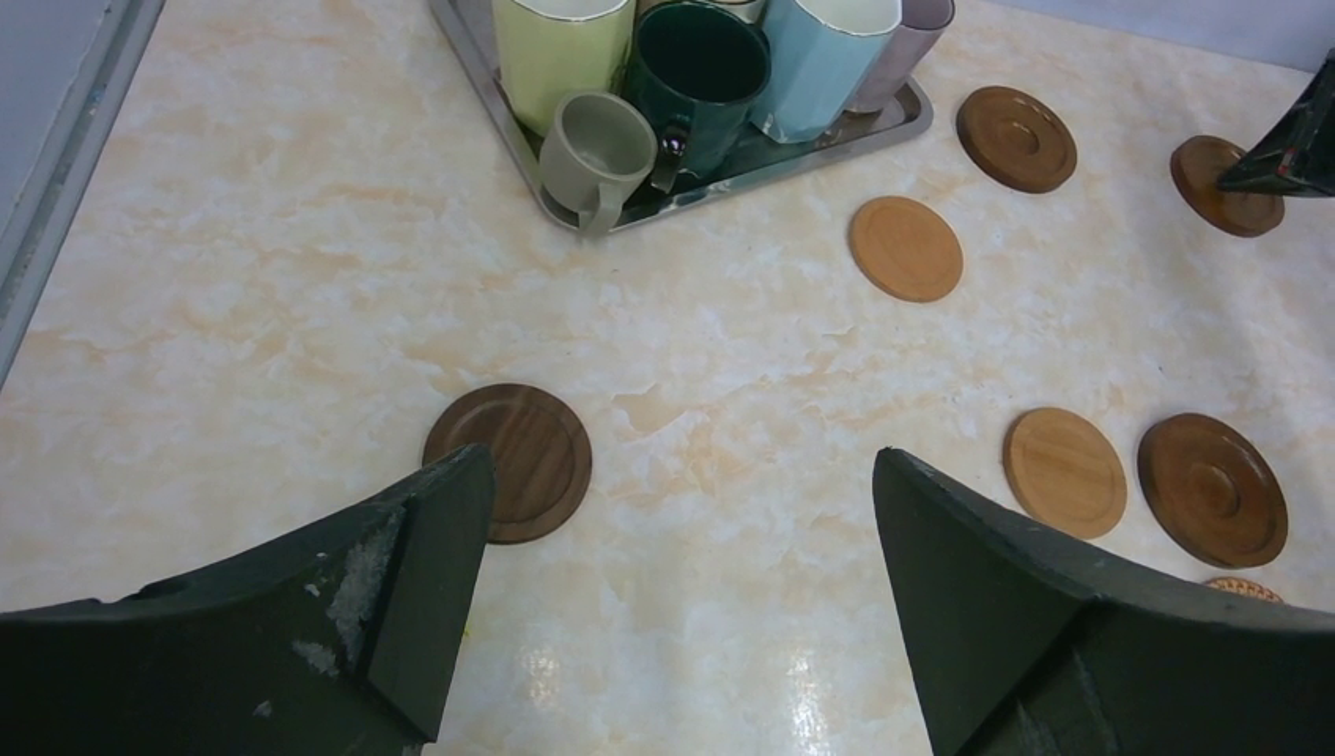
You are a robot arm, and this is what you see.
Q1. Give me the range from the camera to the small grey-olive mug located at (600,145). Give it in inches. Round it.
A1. Approximately 17 in

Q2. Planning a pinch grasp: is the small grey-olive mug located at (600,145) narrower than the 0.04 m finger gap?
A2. No

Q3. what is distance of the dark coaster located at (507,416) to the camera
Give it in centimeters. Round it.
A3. Approximately 38 cm

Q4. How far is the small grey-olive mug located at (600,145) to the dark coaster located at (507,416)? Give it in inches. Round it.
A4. Approximately 7 in

